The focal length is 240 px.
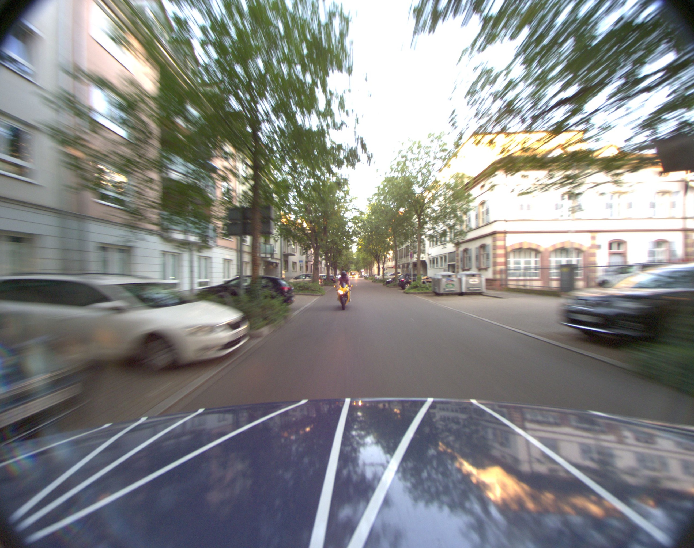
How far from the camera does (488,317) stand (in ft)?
30.0

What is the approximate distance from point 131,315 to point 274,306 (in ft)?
13.7

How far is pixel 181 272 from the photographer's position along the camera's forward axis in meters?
12.8

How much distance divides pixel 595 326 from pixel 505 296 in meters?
11.8

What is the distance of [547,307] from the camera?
10524 mm

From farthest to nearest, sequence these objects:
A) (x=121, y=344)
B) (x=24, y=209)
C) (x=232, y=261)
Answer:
1. (x=232, y=261)
2. (x=24, y=209)
3. (x=121, y=344)

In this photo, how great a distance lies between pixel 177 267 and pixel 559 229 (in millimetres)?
25470

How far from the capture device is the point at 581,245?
59.8 feet

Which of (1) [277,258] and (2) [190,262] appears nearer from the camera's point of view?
(2) [190,262]

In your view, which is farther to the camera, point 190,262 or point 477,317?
point 190,262

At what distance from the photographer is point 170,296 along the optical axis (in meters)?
5.21

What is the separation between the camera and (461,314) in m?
10.1

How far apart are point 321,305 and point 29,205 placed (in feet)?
33.7

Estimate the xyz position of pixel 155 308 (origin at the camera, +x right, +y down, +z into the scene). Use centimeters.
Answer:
(-362, 59, 457)

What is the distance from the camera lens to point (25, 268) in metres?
6.85

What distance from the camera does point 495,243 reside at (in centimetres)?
1846

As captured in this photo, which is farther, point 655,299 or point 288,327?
point 288,327

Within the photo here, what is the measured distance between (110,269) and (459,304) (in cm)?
1534

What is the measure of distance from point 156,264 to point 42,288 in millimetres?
8106

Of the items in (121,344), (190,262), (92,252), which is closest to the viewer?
(121,344)

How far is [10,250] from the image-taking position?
6525mm

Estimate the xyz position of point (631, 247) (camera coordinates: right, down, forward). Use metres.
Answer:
(21.11, -2.22, 18.19)

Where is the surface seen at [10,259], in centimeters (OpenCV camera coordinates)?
(-907, -47, 654)
